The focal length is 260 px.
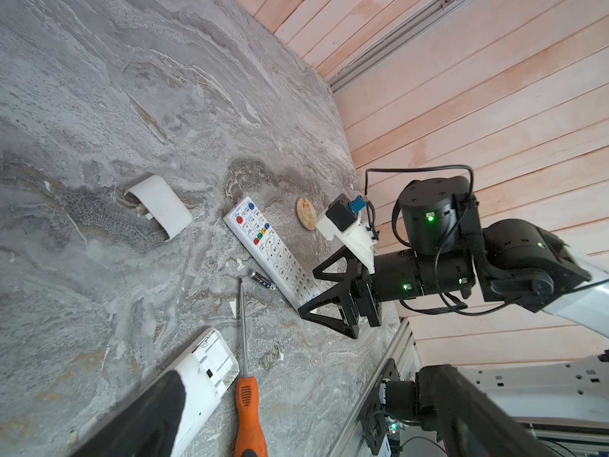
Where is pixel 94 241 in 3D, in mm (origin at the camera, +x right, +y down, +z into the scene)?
(-166, 9, 205)

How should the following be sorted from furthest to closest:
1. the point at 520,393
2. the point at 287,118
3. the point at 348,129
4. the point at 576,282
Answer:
the point at 348,129, the point at 287,118, the point at 520,393, the point at 576,282

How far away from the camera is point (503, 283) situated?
0.252 metres

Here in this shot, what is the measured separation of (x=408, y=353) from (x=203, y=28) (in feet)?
2.643

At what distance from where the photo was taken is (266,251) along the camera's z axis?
0.330 metres

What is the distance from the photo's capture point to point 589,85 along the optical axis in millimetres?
554

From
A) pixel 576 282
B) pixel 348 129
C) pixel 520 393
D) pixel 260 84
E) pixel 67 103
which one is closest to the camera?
pixel 67 103

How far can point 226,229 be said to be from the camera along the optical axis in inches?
12.32

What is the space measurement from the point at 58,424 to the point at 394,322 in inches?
25.95

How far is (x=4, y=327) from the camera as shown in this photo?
0.511ft

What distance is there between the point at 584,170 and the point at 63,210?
0.894 m

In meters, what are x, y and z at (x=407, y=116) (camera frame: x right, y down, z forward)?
(0.301, -0.304, 0.750)

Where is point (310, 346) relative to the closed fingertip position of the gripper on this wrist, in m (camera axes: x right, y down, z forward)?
(0.009, 0.111, 0.284)

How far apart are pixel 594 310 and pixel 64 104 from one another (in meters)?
0.526

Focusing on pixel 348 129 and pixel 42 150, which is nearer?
pixel 42 150

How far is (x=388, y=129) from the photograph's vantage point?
78.2cm

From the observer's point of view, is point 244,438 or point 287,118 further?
point 287,118

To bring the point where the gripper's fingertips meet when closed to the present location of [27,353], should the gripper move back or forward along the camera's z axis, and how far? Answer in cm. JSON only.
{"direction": "forward", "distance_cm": 6.7}

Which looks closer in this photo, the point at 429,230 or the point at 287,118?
the point at 429,230

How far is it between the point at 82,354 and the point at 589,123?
0.915m

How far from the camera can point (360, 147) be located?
0.833 metres

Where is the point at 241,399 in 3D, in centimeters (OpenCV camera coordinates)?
(-6.2, 15.8, 24.9)

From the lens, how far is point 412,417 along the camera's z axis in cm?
44.4

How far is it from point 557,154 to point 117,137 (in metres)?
0.836

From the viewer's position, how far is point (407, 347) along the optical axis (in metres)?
0.700

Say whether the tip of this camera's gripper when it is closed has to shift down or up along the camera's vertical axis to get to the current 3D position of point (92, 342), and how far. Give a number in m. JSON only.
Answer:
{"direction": "down", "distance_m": 0.024}

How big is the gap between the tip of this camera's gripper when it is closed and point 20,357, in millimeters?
187
